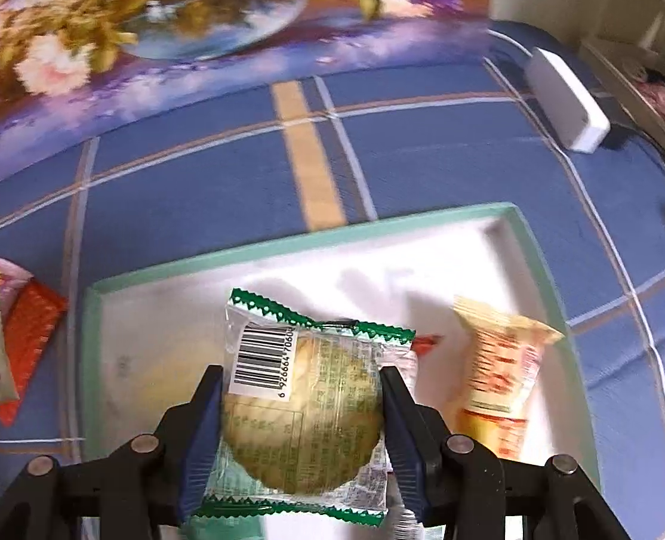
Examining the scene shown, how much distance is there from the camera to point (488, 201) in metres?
0.260

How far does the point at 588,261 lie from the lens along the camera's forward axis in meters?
0.239

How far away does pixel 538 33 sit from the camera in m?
0.393

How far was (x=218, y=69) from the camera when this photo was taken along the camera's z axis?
29.3cm

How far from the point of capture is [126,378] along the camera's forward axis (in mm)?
198

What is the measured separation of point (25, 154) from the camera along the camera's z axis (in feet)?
0.929

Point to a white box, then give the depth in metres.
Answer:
[566,102], 0.272 metres

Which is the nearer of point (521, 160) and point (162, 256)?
point (162, 256)

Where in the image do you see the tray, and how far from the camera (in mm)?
[292,244], 218 mm

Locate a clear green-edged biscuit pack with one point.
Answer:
(310, 394)

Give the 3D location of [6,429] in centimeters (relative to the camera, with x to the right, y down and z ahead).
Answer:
(-25.4, 12.7, 18.2)

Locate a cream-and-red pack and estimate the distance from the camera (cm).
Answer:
(501, 364), 16.5 cm

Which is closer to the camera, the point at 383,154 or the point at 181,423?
the point at 181,423

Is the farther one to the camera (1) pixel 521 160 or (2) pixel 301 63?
(2) pixel 301 63

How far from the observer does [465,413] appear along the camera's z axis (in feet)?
0.545

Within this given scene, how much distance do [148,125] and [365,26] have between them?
0.231m

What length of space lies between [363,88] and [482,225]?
0.175m

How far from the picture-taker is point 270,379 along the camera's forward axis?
10.4 cm

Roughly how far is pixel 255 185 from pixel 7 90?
287 mm

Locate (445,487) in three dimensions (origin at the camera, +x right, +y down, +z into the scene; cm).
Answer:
(2.5, 4.6, 6.6)

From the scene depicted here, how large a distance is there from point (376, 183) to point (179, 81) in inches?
8.29
